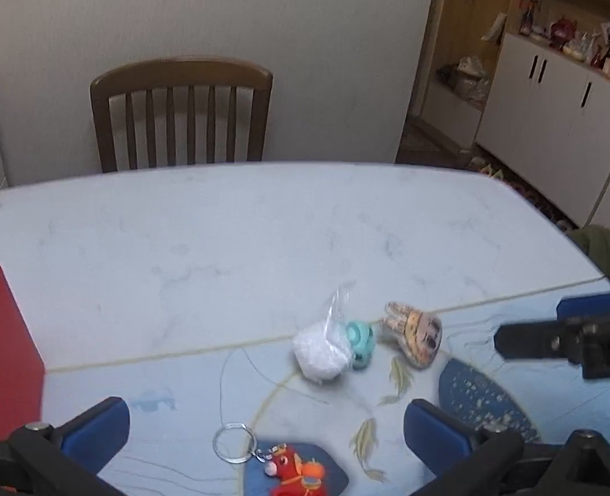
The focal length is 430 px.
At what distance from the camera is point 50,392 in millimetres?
259

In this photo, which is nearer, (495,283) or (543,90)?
(495,283)

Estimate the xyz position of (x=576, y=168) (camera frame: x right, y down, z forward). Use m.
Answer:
(1.413, -0.455, 1.866)

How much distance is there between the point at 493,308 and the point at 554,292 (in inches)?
4.69

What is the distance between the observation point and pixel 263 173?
555 millimetres

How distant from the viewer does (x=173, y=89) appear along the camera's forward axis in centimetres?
99.9

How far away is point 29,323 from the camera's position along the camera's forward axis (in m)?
0.304

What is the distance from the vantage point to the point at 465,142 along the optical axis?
265.6 centimetres

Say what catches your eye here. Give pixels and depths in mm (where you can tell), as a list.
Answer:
- pale blue printed mat (174, 398): 277 mm
- metal key ring (234, 444)
- open cardboard box (3, 353): 198 mm
- red plush animal charm (298, 479): 231 mm

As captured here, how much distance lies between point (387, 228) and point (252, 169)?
19.4cm

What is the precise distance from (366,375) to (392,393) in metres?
0.026

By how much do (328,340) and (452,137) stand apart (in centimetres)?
280.1

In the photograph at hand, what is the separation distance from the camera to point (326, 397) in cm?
29.9

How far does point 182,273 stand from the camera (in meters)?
0.383

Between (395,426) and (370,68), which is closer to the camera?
(395,426)

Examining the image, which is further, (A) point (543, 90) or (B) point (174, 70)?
(A) point (543, 90)

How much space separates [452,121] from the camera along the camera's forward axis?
273.5cm

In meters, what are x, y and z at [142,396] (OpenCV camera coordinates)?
(-0.116, 0.104, 0.273)
